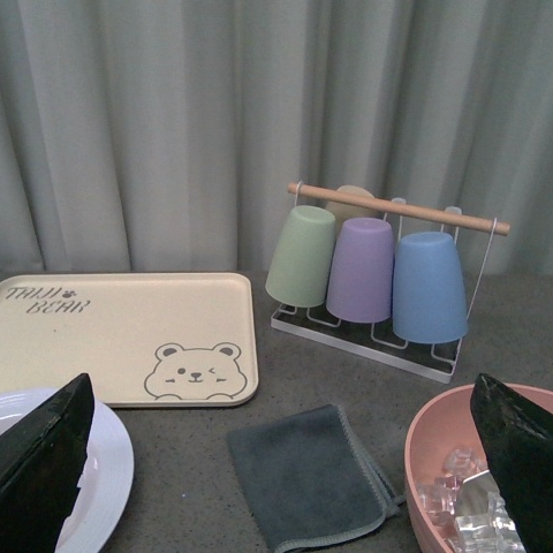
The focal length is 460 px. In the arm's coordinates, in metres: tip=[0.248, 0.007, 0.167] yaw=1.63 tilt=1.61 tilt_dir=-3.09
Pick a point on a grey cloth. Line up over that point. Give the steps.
Grey cloth: pixel (316, 490)
Where the gripper would land: below the image
Error right in the image ≈ 0.057 m
Error up in the image ≈ 0.191 m
Image right, in the arm's axes = (cos(yaw), sin(yaw)) = (cos(1.63), sin(1.63)) = (-0.059, 0.998)
Image up, in the arm's axes = (-sin(yaw), cos(yaw)) = (-0.998, -0.059)
Move = error right × image right + error up × image up = 0.057 × (-0.059, 0.998) + 0.191 × (-0.998, -0.059) = (-0.194, 0.046) m
Goal = tip + move = (0.248, 0.007) + (-0.194, 0.046) = (0.054, 0.053) m
Length of the move = √((-0.194)² + 0.046²) = 0.199 m
Lined up before the move (within 0.02 m)? 0.199 ≥ 0.02, so no
